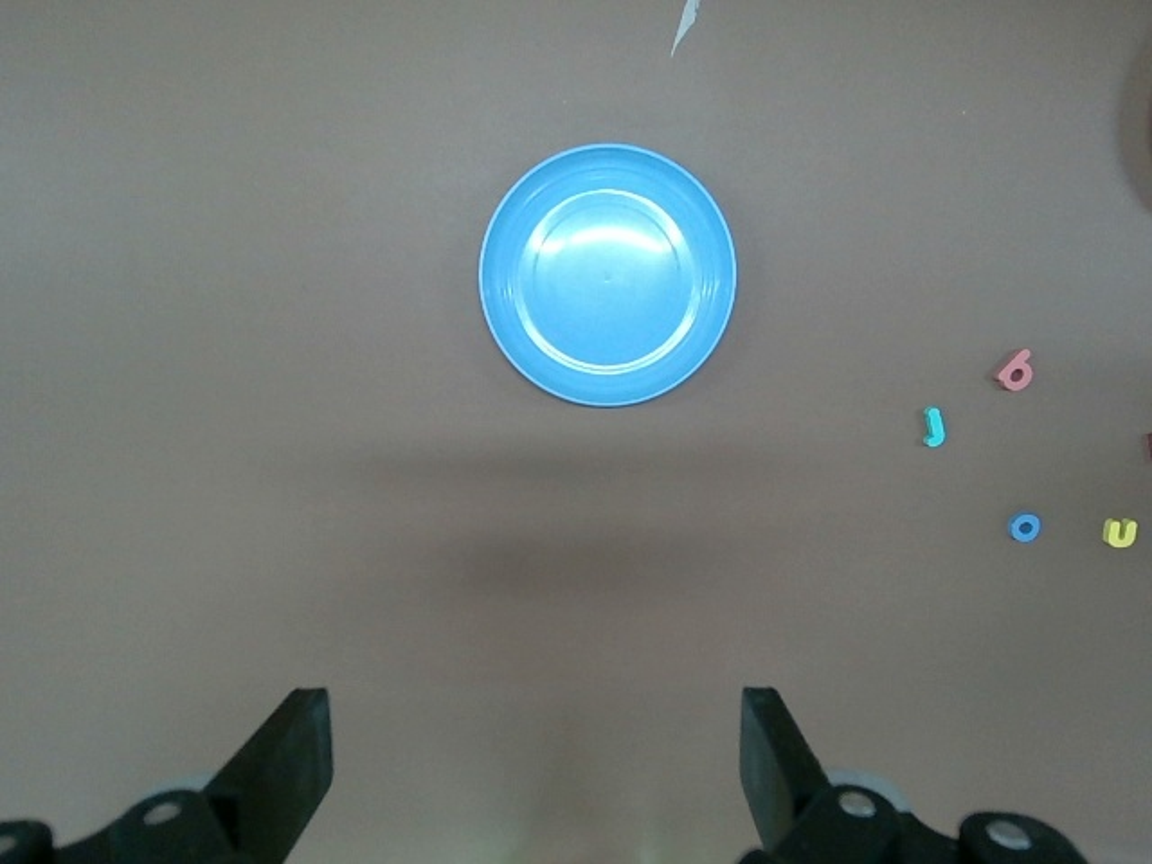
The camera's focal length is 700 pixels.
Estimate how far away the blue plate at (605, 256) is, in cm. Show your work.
Physical size ~ 19.9 cm
Edge pixels: (607, 144), (607, 405)
Size in pixels = 405 - 144 = 261 px
Distance from the camera = focal length * physical size / size in pixels = 700 * 19.9 / 261 = 53.4 cm
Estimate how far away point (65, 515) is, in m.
0.591
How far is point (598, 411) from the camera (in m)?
0.579
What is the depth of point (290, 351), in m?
0.567
